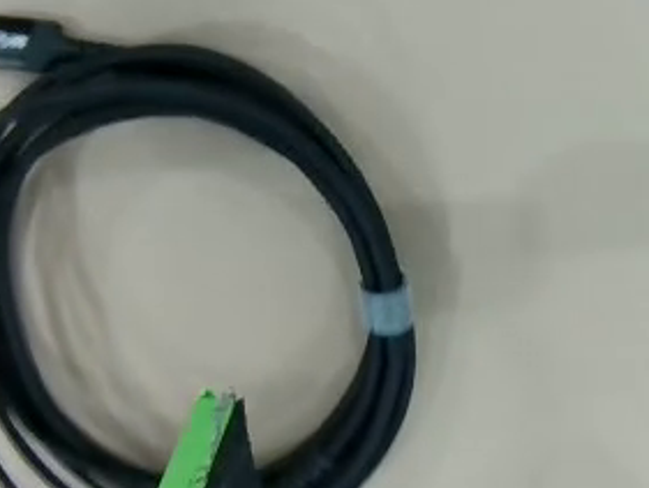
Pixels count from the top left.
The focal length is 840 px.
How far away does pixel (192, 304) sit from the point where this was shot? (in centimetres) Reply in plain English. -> The range from the camera to pixel (192, 304) is 24 centimetres.
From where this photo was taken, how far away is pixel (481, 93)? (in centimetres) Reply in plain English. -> Pixel (481, 93) lies at roughly 21 centimetres from the camera.
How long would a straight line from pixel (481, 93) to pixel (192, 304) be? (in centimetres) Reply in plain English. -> Going straight from pixel (481, 93) to pixel (192, 304) covers 10 centimetres.
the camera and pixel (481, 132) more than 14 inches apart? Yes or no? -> No.
